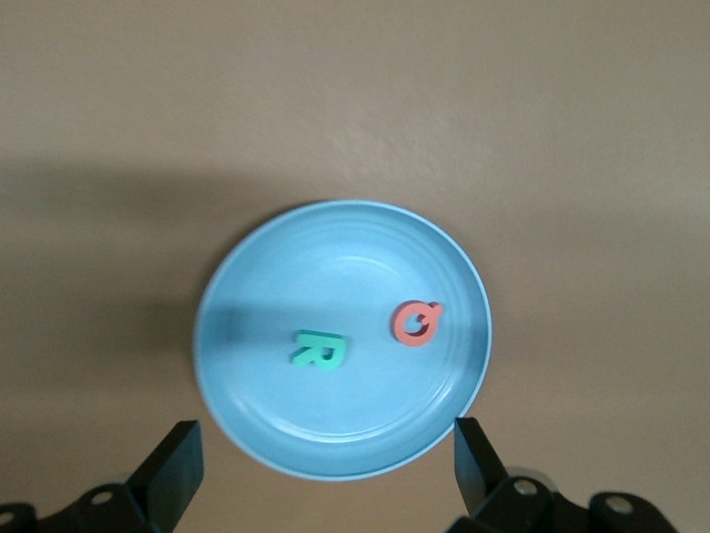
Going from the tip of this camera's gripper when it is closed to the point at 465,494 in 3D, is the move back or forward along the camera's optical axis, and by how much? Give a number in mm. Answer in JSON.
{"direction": "back", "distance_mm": 30}

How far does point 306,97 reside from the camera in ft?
0.882

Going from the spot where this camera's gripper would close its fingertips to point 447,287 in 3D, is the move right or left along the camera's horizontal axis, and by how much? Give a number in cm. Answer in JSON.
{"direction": "right", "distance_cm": 7.4}

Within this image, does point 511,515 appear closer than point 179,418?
Yes

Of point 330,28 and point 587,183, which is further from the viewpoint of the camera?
point 587,183

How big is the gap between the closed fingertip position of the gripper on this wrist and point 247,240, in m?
0.134

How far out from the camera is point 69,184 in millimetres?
257

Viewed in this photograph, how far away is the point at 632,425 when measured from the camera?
0.367m

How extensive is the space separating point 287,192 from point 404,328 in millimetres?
124

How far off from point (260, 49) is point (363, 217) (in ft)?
0.391

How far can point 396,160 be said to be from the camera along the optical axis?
28.7 centimetres

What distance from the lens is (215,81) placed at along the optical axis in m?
0.259

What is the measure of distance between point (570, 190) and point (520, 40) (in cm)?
11.0

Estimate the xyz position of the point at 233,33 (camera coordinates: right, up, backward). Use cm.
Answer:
(-7.4, 14.0, -25.5)

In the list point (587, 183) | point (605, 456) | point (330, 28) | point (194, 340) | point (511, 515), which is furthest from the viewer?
point (605, 456)

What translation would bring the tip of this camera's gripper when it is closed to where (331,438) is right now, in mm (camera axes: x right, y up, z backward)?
(-8, -64, -147)

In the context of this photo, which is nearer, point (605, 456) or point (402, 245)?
point (402, 245)

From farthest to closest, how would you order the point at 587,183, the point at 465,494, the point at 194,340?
the point at 587,183 → the point at 194,340 → the point at 465,494

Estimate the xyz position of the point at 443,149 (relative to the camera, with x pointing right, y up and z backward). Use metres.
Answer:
(0.058, 0.080, -0.290)

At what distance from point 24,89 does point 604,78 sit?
14.51 inches

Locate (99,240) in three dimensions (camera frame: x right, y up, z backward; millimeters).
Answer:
(-161, 17, -267)

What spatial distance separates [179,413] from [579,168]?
33.5cm

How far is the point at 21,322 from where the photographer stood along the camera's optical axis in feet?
0.882

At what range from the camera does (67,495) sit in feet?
0.977

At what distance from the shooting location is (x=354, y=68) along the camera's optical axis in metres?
0.270

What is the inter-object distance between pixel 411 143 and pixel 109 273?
0.213m

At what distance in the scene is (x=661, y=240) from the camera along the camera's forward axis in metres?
0.333
